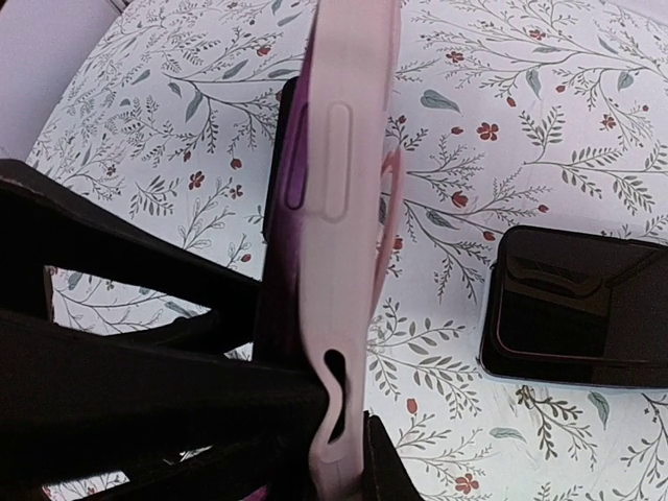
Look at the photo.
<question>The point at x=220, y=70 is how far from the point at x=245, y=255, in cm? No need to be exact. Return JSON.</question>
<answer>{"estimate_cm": 21}</answer>
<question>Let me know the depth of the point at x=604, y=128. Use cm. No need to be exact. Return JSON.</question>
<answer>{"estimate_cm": 21}</answer>
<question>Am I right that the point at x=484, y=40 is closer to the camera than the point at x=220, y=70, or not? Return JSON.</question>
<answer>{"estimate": true}</answer>
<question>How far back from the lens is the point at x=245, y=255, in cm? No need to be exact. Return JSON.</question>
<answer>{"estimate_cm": 25}</answer>
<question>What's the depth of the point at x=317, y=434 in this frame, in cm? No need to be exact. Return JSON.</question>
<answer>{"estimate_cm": 6}</answer>
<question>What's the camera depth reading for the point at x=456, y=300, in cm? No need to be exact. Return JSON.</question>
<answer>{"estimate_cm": 21}</answer>
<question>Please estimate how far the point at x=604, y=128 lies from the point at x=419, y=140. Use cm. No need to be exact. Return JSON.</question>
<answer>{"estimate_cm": 15}</answer>
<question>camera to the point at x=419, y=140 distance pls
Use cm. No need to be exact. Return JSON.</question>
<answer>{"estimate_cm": 24}</answer>
